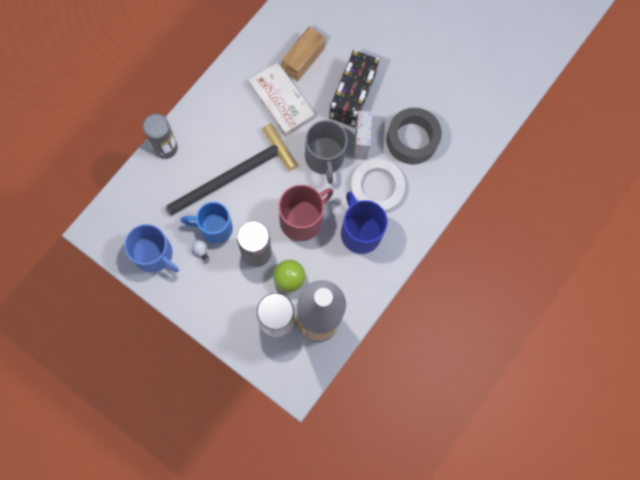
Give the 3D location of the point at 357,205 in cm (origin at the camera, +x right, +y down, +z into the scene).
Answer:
(7.7, -7.0, 157.7)

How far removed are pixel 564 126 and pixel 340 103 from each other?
119.2 centimetres

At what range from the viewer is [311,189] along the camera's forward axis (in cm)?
155.9

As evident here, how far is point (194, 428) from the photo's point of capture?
228.1cm

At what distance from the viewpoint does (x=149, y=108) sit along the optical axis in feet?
8.25

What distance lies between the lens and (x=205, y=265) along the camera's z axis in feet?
5.33

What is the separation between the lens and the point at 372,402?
7.601ft

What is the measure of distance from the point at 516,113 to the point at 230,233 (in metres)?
0.69

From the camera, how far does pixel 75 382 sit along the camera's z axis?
2.30 meters

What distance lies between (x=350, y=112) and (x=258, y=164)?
226 mm

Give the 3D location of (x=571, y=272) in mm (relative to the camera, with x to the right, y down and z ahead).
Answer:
(792, 102, 2433)

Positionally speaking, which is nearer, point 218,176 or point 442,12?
point 218,176

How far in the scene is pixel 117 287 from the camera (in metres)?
2.37

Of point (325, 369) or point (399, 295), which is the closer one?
point (325, 369)

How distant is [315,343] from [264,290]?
0.503ft

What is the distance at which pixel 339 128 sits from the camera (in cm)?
161.3

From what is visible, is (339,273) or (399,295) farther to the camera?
(399,295)

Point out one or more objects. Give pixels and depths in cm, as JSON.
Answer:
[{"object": "mug", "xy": [149, 248], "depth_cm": 162.4}]
